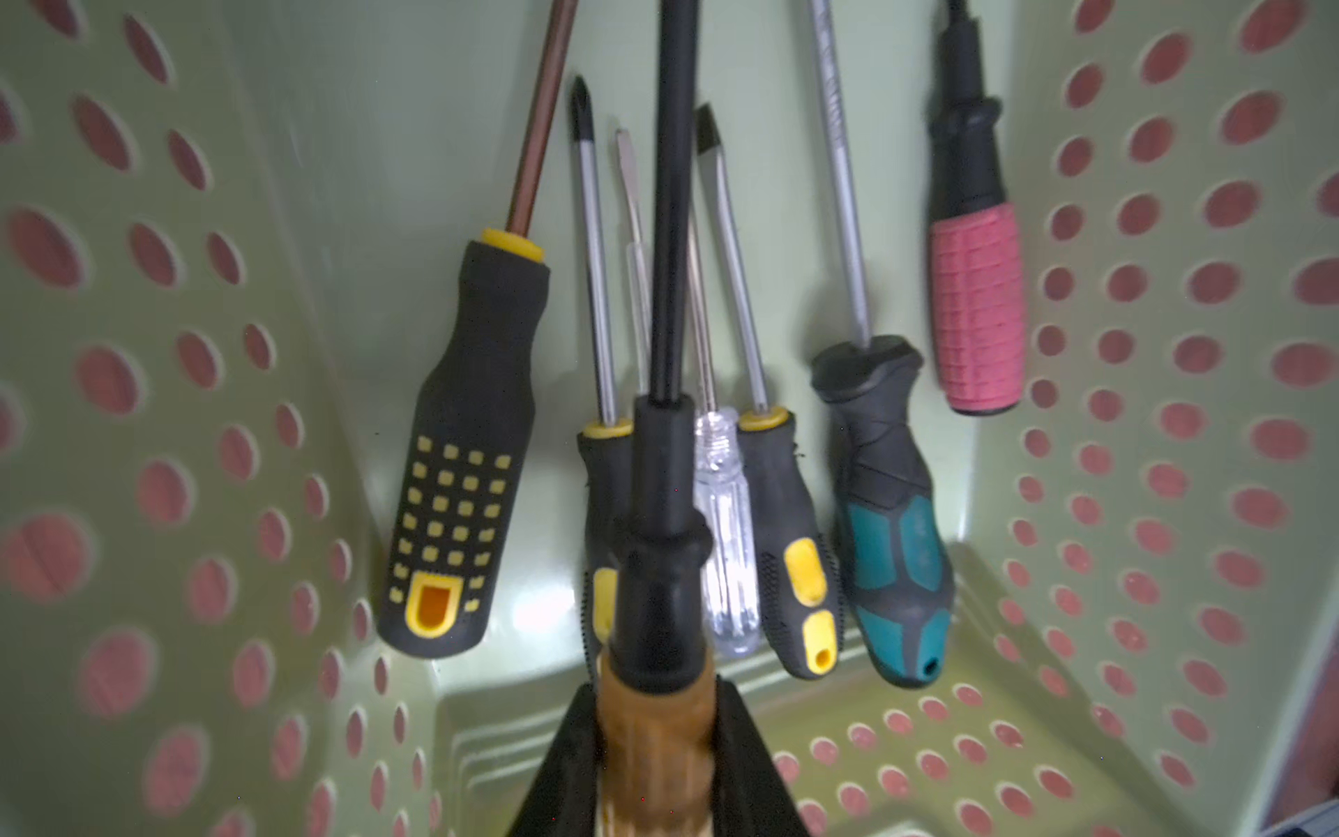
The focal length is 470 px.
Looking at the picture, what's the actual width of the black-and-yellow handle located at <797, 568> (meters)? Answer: 0.020 metres
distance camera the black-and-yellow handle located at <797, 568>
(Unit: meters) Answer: 0.135 metres
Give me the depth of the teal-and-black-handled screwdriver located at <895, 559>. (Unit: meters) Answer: 0.135 metres
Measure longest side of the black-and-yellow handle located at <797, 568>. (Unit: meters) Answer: 0.079 metres
